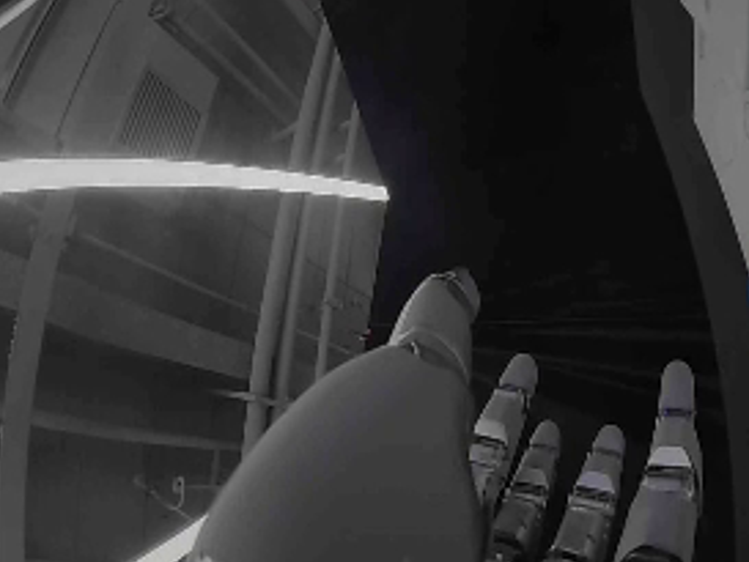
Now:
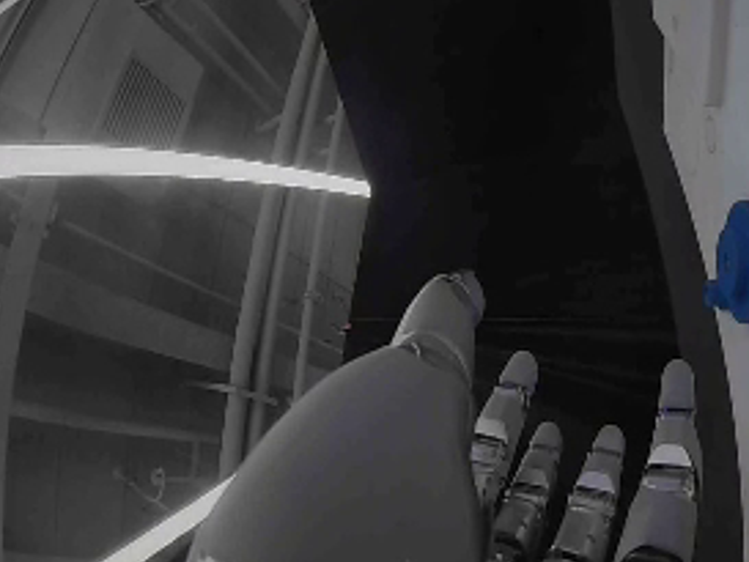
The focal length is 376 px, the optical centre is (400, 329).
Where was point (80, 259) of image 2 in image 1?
[99, 270]
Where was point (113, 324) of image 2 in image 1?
[133, 335]
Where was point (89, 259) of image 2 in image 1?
[107, 270]
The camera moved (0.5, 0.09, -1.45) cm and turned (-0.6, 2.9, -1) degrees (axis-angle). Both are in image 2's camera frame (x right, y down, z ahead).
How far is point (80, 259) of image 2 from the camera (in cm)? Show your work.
Same point in image 1: (99, 270)
Lens distortion: too large to triangulate
Depth by eye ≈ 160.3 cm
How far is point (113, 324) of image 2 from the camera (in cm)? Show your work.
Same point in image 1: (133, 335)
Lens distortion: too large to triangulate
Depth by eye ≈ 162.4 cm
